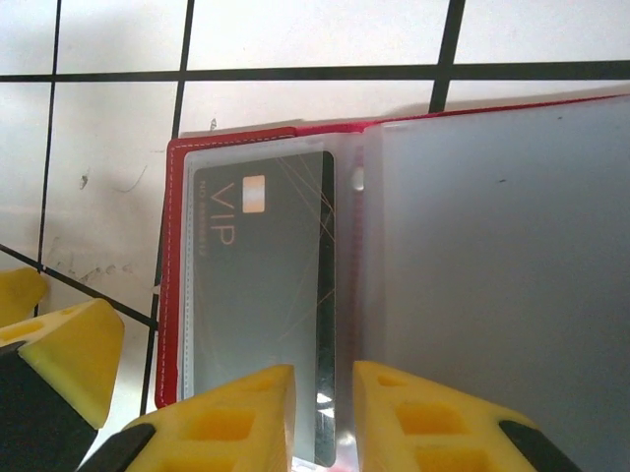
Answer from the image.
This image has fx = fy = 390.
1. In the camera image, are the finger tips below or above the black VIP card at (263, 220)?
below
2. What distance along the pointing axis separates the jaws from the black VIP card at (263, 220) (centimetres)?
4.2
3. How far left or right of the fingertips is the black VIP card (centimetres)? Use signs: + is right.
-1.8
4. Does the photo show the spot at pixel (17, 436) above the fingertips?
no
